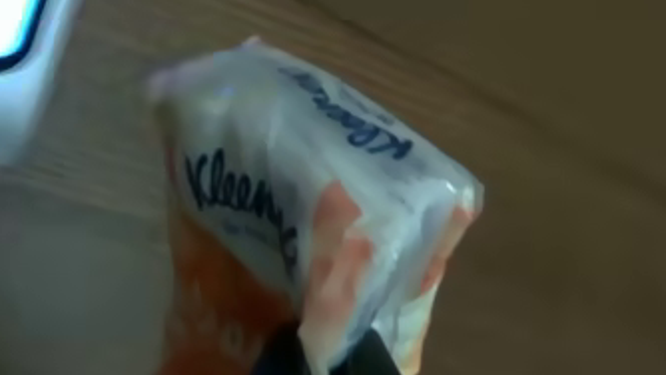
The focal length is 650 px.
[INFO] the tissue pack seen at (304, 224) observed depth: 95mm
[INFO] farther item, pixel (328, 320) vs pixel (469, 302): Pixel (469, 302)
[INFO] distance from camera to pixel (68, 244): 291mm
